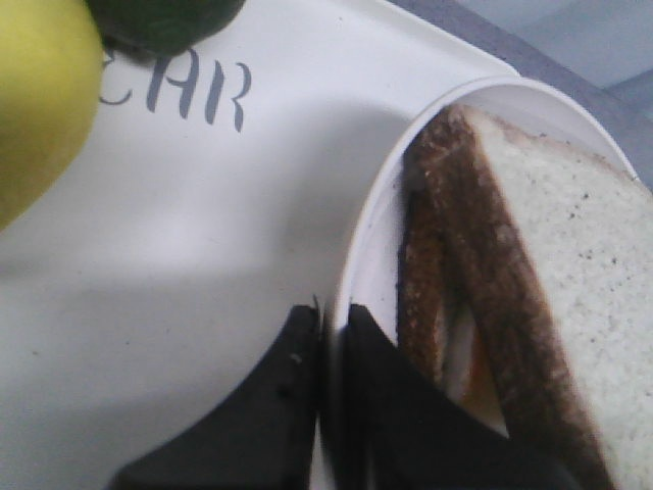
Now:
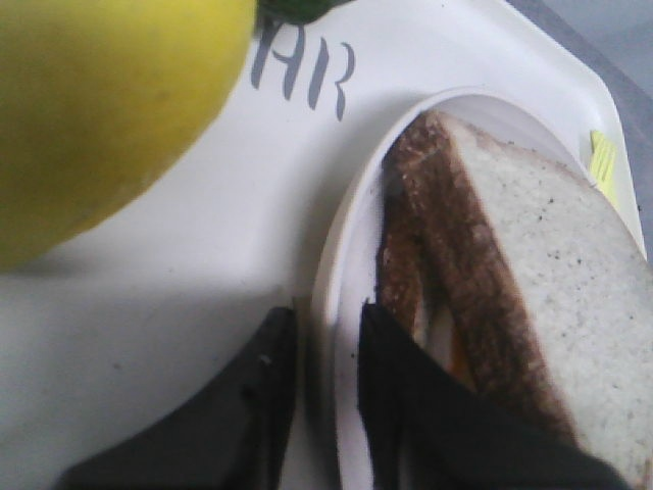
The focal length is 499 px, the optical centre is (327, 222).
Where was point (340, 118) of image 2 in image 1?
[239, 130]
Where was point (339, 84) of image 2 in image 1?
[236, 99]
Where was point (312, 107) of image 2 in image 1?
[210, 123]
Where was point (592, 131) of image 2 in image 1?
hidden
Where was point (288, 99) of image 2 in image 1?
[185, 118]
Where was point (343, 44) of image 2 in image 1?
[237, 64]
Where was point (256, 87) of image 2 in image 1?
[152, 110]
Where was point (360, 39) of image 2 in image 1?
[254, 57]
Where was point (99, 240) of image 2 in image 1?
[11, 252]
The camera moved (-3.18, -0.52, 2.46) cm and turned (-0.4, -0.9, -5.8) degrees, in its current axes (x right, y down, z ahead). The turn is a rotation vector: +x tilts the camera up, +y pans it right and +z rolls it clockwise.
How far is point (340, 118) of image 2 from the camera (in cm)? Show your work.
Match in image 1: (239, 130)
Lens distortion: small
Without the rotation = (239, 130) rotated by (0.4, 0.9, 5.8) degrees = (257, 119)
Parallax in x = 257 − 340 = -83 px
Pixels from centre = 257 − 327 = -70 px
Depth = (focal length × move right − pixels from centre × move ahead) / parallax = (499 × (-3.18) − (-70) × 2.46) / (-83) = (-1586.82 − (-172.2)) / (-83) = -1414.62 / (-83) = 17.0 cm
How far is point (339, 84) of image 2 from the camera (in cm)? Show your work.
Match in image 1: (236, 99)
Lens distortion: small
Without the rotation = (236, 99) rotated by (0.4, 0.9, 5.8) degrees = (257, 87)
Parallax in x = 257 − 339 = -82 px
Pixels from centre = 257 − 327 = -70 px
Depth = (focal length × move right − pixels from centre × move ahead) / parallax = (499 × (-3.18) − (-70) × 2.46) / (-82) = (-1586.82 − (-172.2)) / (-82) = -1414.62 / (-82) = 17.3 cm
